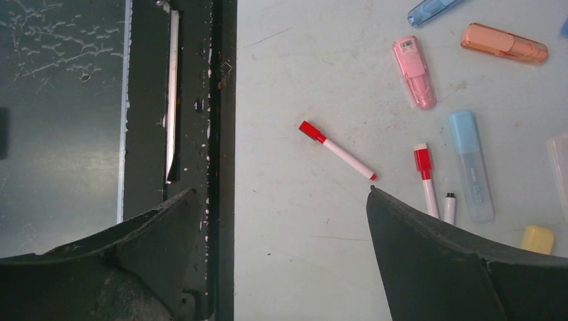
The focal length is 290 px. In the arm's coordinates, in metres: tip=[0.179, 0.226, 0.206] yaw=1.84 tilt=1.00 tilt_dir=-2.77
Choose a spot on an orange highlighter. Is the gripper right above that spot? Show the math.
Orange highlighter: pixel (485, 39)
Going straight down, the gripper lands at: (311, 190)
Offset right in the picture ~ 0.192 m
Offset up in the picture ~ 0.162 m
Picture right, in the arm's axes = (cos(yaw), sin(yaw)) = (cos(1.84), sin(1.84)) = (-0.266, 0.964)
Picture up, in the arm's axes = (-sin(yaw), cos(yaw)) = (-0.964, -0.266)
Move = offset right * picture right + offset up * picture up = 0.192 * (-0.266, 0.964) + 0.162 * (-0.964, -0.266) = (-0.207, 0.142) m
New position = tip + move = (0.179, 0.226) + (-0.207, 0.142) = (-0.028, 0.368) m
Distance to move = sqrt((-0.207)**2 + 0.142**2) = 0.251 m
Lined up (within 0.02 m)? 0.251 >= 0.02, so no
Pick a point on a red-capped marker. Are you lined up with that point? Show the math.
Red-capped marker: pixel (310, 130)
Going straight down, the gripper lands at: (311, 190)
Offset right in the picture ~ 0.000 m
Offset up in the picture ~ 0.069 m
Picture right, in the arm's axes = (cos(yaw), sin(yaw)) = (cos(1.84), sin(1.84)) = (-0.266, 0.964)
Picture up, in the arm's axes = (-sin(yaw), cos(yaw)) = (-0.964, -0.266)
Move = offset right * picture right + offset up * picture up = 0.000 * (-0.266, 0.964) + 0.069 * (-0.964, -0.266) = (-0.067, -0.018) m
New position = tip + move = (0.179, 0.226) + (-0.067, -0.018) = (0.112, 0.208) m
Distance to move = sqrt((-0.067)**2 + (-0.018)**2) = 0.069 m
Lined up (within 0.02 m)? 0.069 >= 0.02, so no
